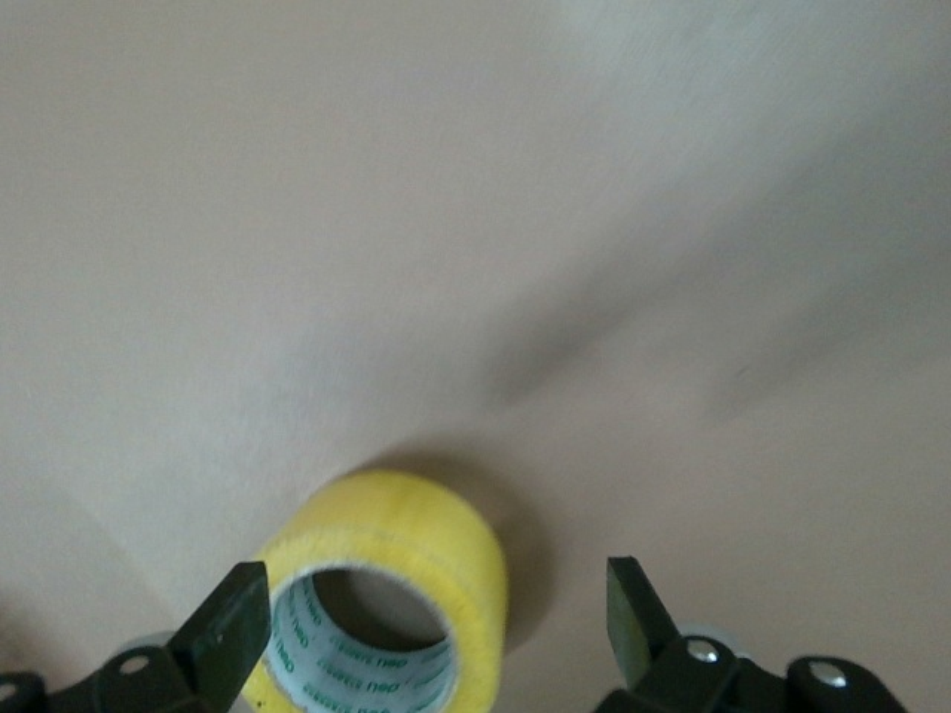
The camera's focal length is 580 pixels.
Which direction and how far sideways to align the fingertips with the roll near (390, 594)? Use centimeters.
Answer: Left: 2.9 centimeters.
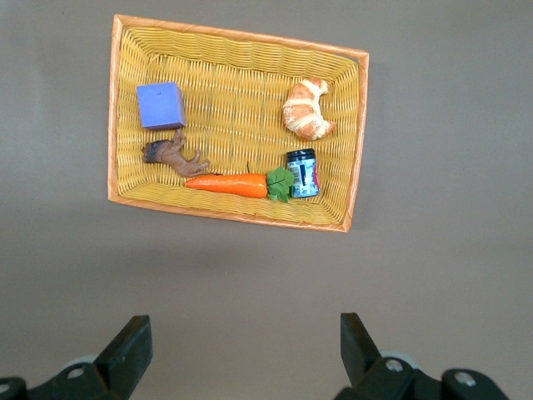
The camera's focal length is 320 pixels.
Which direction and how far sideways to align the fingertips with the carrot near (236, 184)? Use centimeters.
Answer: Left: 3.9 centimeters.
